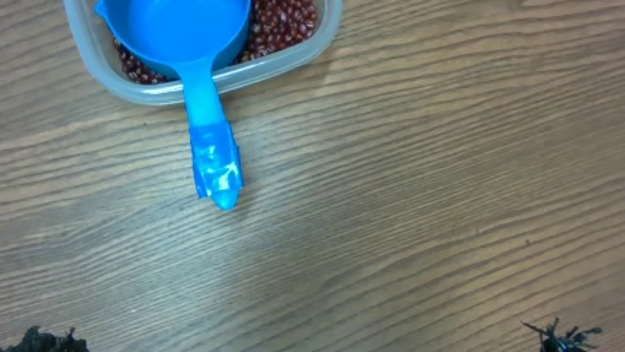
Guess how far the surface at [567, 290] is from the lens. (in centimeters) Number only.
37.9
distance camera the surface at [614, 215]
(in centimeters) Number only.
38.9
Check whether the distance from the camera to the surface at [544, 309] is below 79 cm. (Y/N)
Y
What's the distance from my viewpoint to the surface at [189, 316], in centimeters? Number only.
33.9
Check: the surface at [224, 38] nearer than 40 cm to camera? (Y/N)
Y
